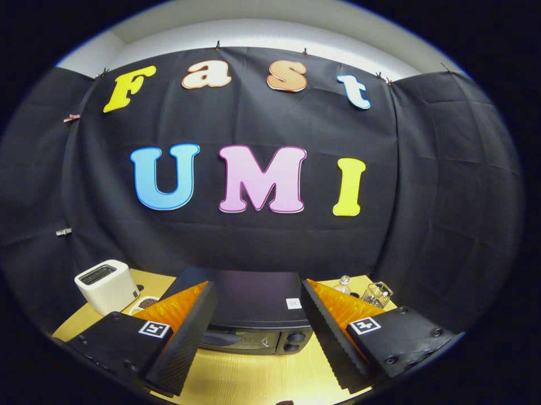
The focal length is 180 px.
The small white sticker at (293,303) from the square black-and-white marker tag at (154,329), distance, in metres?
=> 0.328 metres
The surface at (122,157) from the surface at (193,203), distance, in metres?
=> 0.506 metres
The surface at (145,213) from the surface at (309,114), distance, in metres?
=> 0.980 metres
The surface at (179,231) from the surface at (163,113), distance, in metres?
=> 0.682 metres
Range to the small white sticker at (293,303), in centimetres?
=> 31.8 centimetres
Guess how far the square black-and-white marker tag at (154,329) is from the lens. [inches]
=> 2.1 inches
